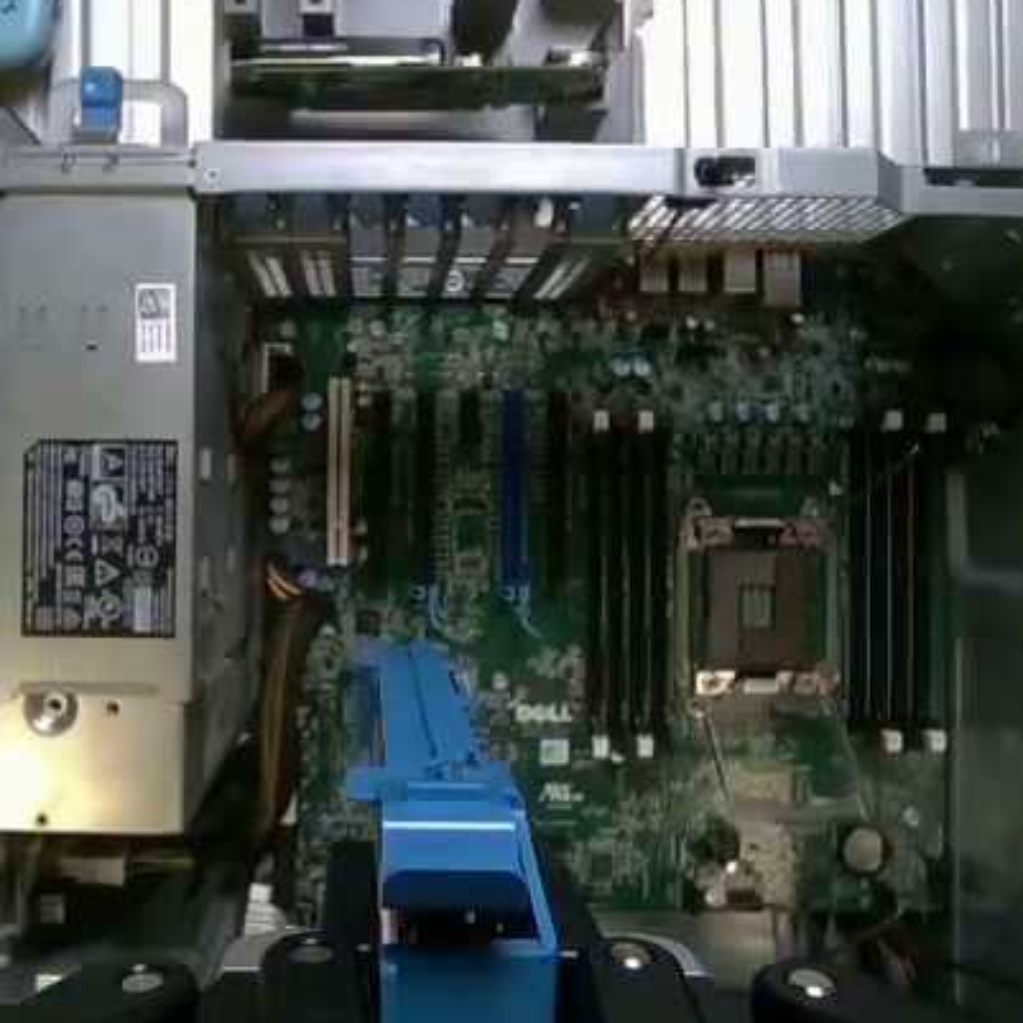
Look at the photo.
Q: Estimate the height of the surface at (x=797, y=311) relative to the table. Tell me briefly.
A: Measured up from the table, the surface at (x=797, y=311) is at 21 millimeters.
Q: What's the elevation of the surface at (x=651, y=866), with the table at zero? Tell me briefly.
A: The surface at (x=651, y=866) is 21 millimeters above the table.
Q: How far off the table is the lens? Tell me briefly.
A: The camera is 495 millimeters above the table.
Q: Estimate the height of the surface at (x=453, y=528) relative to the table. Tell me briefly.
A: Measured up from the table, the surface at (x=453, y=528) is at 22 millimeters.
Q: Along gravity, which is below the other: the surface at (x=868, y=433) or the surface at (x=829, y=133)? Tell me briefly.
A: The one that's lower is the surface at (x=829, y=133).
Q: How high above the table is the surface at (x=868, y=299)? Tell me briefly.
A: The surface at (x=868, y=299) is 19 millimeters above the table.
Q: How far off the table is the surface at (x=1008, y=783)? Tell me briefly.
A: Relative to the table, the height of the surface at (x=1008, y=783) is 61 millimeters.
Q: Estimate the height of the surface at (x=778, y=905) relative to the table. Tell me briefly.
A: Relative to the table, the height of the surface at (x=778, y=905) is 20 millimeters.
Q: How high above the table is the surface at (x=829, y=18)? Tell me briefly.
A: Relative to the table, the height of the surface at (x=829, y=18) is 0 millimeters.
